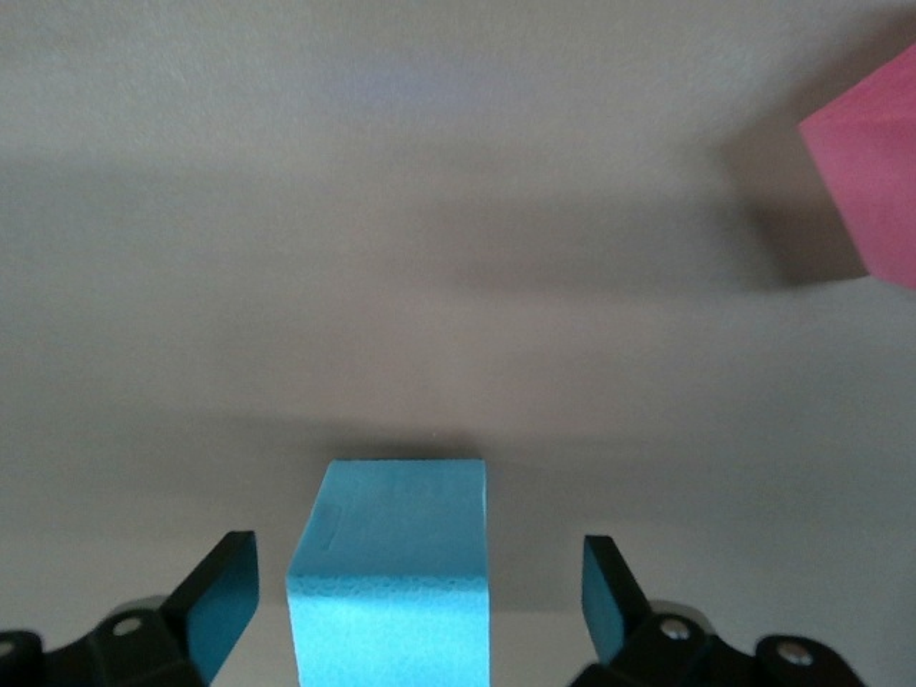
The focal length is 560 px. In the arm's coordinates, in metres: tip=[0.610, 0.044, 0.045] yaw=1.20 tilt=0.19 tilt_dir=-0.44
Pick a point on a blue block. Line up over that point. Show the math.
Blue block: at (394, 573)
Spot straight below the gripper: (425, 547)
Error right in the image ~ -0.007 m
Error up in the image ~ -0.001 m
Image right, in the arm's axes = (cos(yaw), sin(yaw)) = (cos(1.20), sin(1.20)) = (0.362, 0.932)
Image up, in the arm's axes = (-sin(yaw), cos(yaw)) = (-0.932, 0.362)
Move = error right * image right + error up * image up = -0.007 * (0.362, 0.932) + (-0.001) * (-0.932, 0.362) = (-0.002, -0.007) m
Target = tip + move = (0.610, 0.044) + (-0.002, -0.007) = (0.608, 0.037) m
Distance to move = sqrt((-0.002)**2 + (-0.007)**2) = 0.007 m
Lined up before the move (within 0.02 m)? 0.007 < 0.02, so yes
